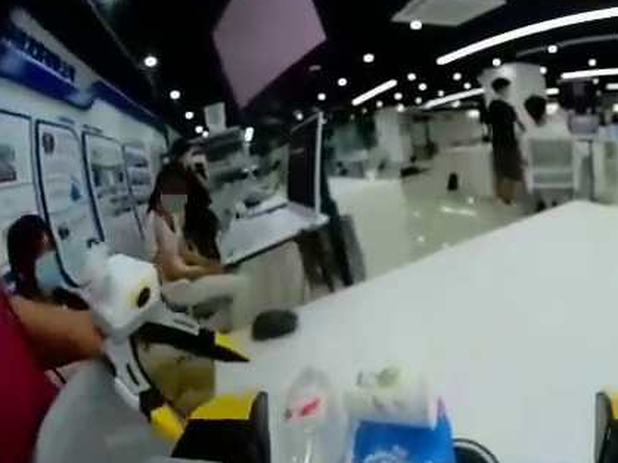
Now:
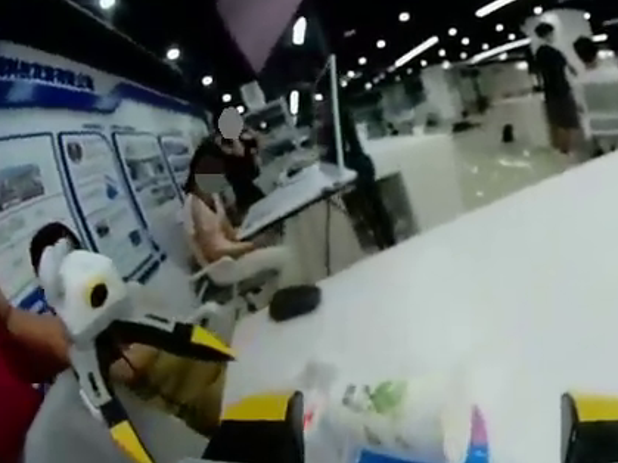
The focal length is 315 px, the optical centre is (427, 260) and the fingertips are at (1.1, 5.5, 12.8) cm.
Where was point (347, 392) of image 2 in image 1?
[358, 377]
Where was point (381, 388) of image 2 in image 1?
[384, 371]
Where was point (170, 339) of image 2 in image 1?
[193, 342]
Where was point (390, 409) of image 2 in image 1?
[391, 385]
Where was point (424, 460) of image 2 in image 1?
[410, 423]
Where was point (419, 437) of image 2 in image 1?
[410, 404]
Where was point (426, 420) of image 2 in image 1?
[417, 390]
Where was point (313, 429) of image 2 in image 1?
[320, 413]
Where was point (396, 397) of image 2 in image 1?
[394, 377]
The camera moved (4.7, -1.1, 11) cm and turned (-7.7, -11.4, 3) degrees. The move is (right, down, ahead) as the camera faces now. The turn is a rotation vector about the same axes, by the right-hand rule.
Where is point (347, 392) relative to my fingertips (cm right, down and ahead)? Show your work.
Match in image 1: (358, 377)
Lens distortion: large, but it mostly cancels out here
Corrected for the turn = (358, 377) rotated by (7.7, 11.4, -3) degrees = (428, 330)
Parallax in x = 428 - 347 = 81 px
Pixels from centre = 428 - 427 = 1 px
Depth = (focal length * move right - pixels from centre * move ahead) / parallax = (315 * 4.7 - 1 * 11) / 81 = (1480.5 - 11) / 81 = 1469.5 / 81 = 18.1 cm
Right of the camera ≈ -5.1 cm
Down from the camera ≈ 8.3 cm
From the fingertips = (right, down, depth) - fingertips = (-5.1, 8.3, 18.1) - (1.1, 5.5, 12.8) = (-6.2, 2.8, 5.3) cm
If I closed now, would that point be between the fingertips? no
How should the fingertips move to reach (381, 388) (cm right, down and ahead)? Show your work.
Match in image 1: (384, 371)
Lens distortion: small
Corrected for the turn = (384, 371) rotated by (7.7, 11.4, -3) degrees = (452, 325)
Parallax in x = 452 - 381 = 71 px
Pixels from centre = 452 - 427 = 25 px
Depth = (focal length * move right - pixels from centre * move ahead) / parallax = (315 * 4.7 - 25 * 11) / 71 = (1480.5 - 275) / 71 = 1205.5 / 71 = 17.0 cm
Right of the camera ≈ -2.7 cm
Down from the camera ≈ 7.4 cm
From the fingertips = (right, down, depth) - fingertips = (-2.7, 7.4, 17.0) - (1.1, 5.5, 12.8) = (-3.8, 1.9, 4.2) cm
If I closed now, would that point be between the fingertips? no
